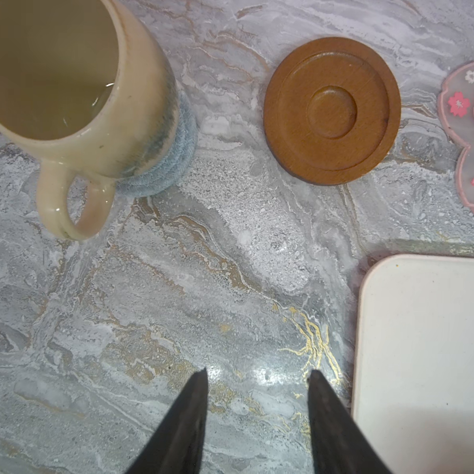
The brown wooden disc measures 11 cm across.
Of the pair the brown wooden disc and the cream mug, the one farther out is the brown wooden disc.
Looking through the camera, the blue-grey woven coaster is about 22 cm away.
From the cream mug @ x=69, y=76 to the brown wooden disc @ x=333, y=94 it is 19 cm.
